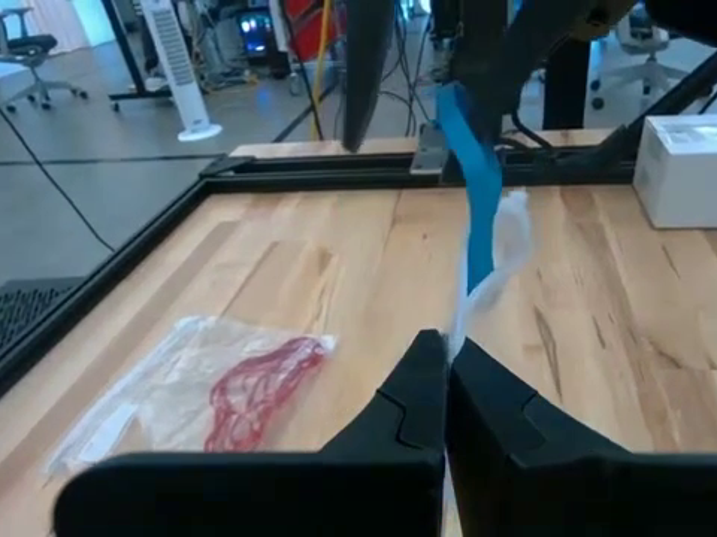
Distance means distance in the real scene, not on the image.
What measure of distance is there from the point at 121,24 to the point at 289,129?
1665 mm

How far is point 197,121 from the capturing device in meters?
3.482

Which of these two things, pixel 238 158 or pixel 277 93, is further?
pixel 277 93

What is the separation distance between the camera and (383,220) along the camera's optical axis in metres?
0.551

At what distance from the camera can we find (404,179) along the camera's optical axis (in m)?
0.604

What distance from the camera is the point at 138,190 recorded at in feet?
9.461

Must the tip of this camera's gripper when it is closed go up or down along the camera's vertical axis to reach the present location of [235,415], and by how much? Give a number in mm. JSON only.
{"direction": "down", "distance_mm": 83}

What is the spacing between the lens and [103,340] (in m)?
0.447

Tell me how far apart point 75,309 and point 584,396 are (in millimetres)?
455

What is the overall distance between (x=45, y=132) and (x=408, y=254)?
4723mm

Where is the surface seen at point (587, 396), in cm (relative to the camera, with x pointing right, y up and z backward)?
(15.4, -8.6, -31.2)

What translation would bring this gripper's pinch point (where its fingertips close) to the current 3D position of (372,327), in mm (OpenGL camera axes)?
(-7, -29, -295)

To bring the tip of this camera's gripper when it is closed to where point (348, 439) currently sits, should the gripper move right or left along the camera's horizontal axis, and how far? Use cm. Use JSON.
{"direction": "left", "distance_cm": 2.0}

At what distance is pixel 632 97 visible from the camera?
10.230ft

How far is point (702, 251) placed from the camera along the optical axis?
414mm

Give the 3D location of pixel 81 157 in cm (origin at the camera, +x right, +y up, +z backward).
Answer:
(-192.1, 77.5, -352.7)

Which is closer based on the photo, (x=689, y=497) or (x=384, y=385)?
(x=689, y=497)

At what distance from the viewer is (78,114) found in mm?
4570

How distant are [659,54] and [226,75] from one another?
3.555 metres

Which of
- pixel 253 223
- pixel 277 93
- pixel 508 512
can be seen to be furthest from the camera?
pixel 277 93

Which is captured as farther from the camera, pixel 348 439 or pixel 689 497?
pixel 348 439

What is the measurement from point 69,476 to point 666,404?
0.391 metres

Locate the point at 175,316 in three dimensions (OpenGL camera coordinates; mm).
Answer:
(-167, -45, -459)

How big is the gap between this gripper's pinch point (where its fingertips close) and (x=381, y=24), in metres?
0.087

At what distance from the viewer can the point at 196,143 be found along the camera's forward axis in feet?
11.108

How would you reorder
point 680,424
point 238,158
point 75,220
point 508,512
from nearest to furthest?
1. point 508,512
2. point 680,424
3. point 238,158
4. point 75,220

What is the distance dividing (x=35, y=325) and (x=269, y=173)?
1.100ft
